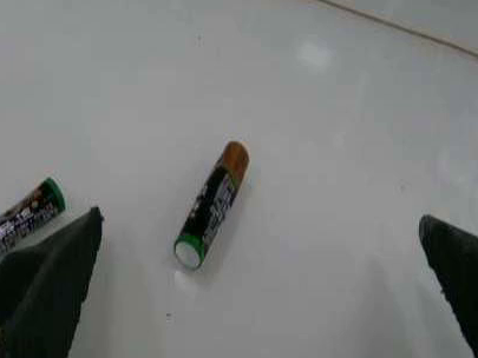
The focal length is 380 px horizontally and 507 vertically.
Query: How long is the small battery at 214,201? (in centimetres)
Result: about 4.1 cm
